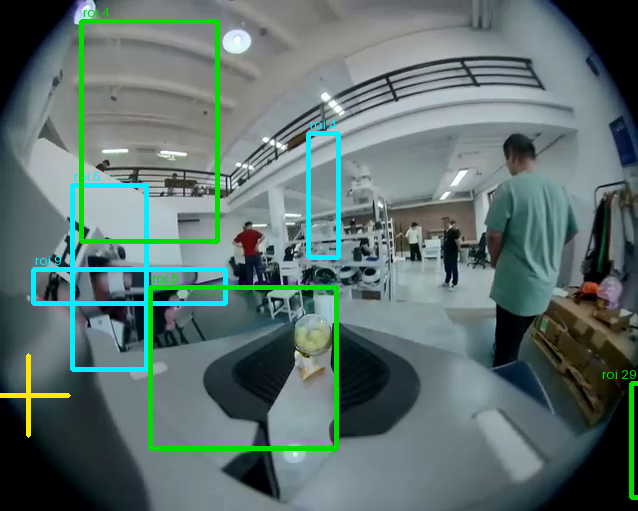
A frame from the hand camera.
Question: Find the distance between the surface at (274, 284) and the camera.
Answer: ~2.46 m.

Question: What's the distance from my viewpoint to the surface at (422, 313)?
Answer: ~0.65 m.

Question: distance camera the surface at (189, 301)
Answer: ~1.36 m.

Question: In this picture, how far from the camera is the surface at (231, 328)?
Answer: ~2.02 m.

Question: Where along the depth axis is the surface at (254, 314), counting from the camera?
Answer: ~2.45 m.

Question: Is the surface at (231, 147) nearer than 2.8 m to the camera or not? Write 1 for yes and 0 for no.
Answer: 0

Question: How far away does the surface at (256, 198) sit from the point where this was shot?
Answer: ~3.78 m.

